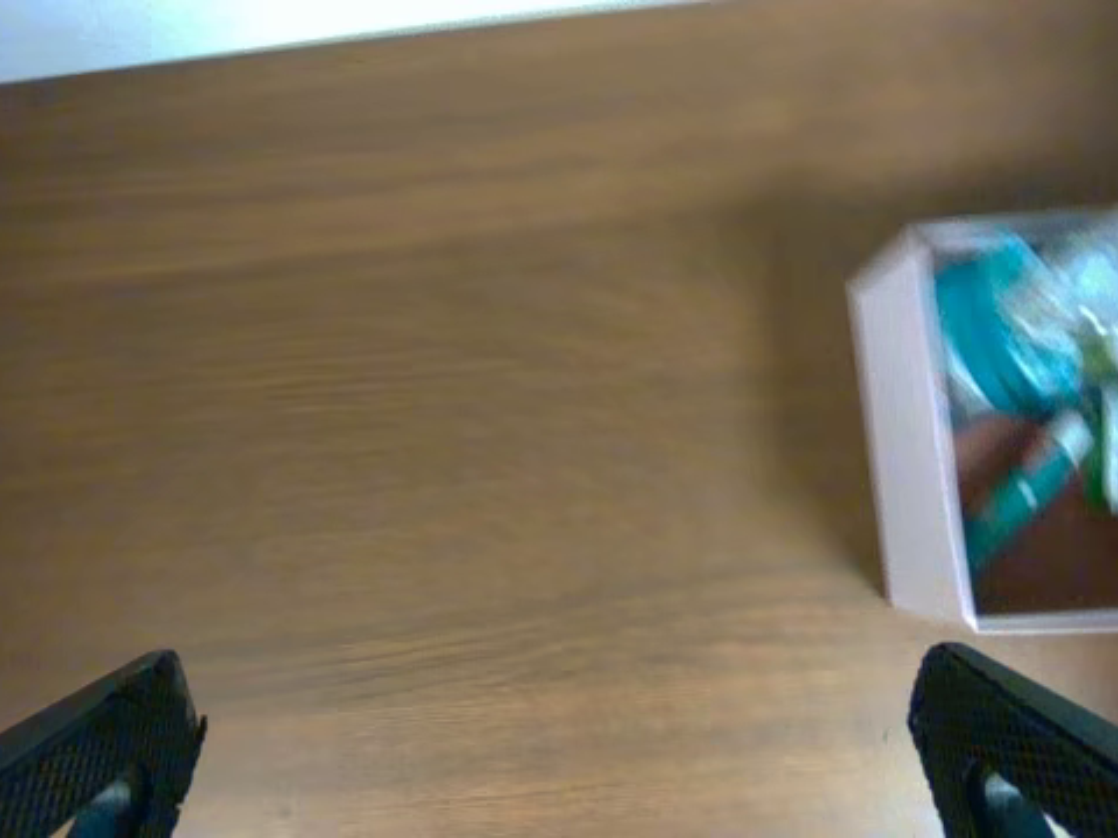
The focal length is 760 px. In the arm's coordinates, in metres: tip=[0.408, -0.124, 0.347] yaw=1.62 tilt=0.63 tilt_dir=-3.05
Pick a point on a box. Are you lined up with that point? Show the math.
Box: pixel (925, 462)
Spot straight below the gripper: (577, 584)
Offset right in the picture ≈ 0.172 m
Offset up in the picture ≈ 0.064 m
Picture right, in the arm's axes = (cos(yaw), sin(yaw)) = (cos(1.62), sin(1.62)) = (-0.049, 0.999)
Picture up, in the arm's axes = (-sin(yaw), cos(yaw)) = (-0.999, -0.049)
Move = offset right × picture right + offset up × picture up = 0.172 × (-0.049, 0.999) + 0.064 × (-0.999, -0.049) = (-0.072, 0.169) m
Goal = tip + move = (0.408, -0.124) + (-0.072, 0.169) = (0.336, 0.045) m
Length of the move = √((-0.072)² + 0.169²) = 0.184 m
Lined up (within 0.02 m)? 0.184 ≥ 0.02, so no
